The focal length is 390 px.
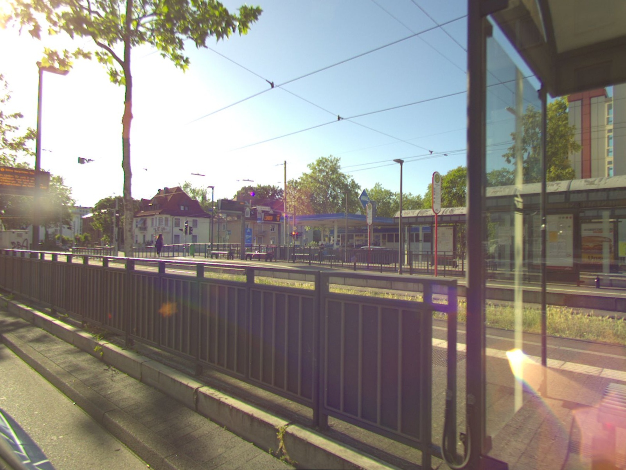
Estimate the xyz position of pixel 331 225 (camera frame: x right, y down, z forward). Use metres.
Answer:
(2.80, -1.40, 57.61)

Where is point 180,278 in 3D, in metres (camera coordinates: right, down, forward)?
(-5.86, 1.88, 17.41)

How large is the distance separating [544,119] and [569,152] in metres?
48.3

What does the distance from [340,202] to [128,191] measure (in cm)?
6644

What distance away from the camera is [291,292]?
1163 cm

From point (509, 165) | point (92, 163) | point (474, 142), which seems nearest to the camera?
point (474, 142)

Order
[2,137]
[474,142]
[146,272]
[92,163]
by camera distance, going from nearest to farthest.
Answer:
[474,142] → [2,137] → [92,163] → [146,272]

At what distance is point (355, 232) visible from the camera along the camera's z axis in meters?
58.2

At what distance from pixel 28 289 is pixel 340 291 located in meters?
8.20

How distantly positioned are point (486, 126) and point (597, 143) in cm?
4957

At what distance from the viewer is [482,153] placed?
5.87 feet

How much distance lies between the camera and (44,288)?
21.4ft

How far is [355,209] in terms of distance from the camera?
76152 mm

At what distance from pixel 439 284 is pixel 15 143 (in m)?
16.9

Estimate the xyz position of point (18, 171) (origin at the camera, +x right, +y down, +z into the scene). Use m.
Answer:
(-9.40, -1.97, 12.63)

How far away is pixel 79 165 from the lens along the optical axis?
20258 mm

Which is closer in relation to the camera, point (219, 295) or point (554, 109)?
point (554, 109)

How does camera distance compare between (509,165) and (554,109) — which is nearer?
(554,109)

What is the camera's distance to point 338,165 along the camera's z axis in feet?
244

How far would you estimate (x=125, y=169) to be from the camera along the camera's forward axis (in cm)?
529

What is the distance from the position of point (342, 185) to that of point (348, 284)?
196 ft

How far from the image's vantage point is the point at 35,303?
7.41m

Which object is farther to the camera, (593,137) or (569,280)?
(593,137)
